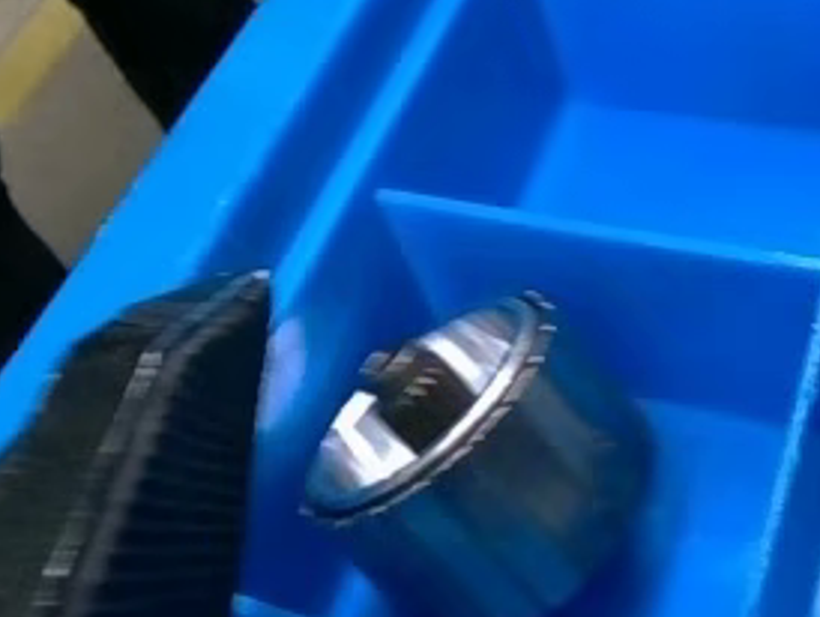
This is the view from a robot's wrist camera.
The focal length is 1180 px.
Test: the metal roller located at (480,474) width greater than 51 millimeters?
No
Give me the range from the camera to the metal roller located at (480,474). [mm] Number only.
121
